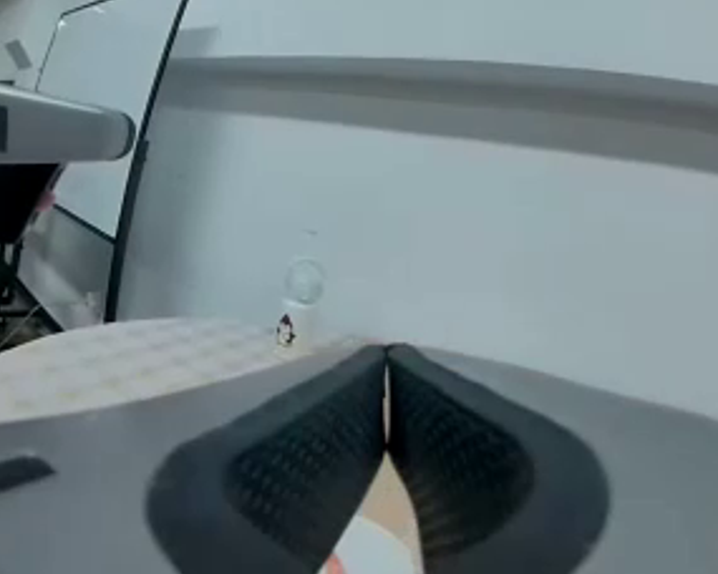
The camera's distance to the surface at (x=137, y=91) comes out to 1026 mm.
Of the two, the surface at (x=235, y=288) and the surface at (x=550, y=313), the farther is the surface at (x=235, y=288).
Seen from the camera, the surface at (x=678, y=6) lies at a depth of 495 mm.
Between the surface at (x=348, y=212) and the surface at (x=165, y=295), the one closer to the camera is the surface at (x=348, y=212).
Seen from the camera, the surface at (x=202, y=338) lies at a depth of 840 mm.
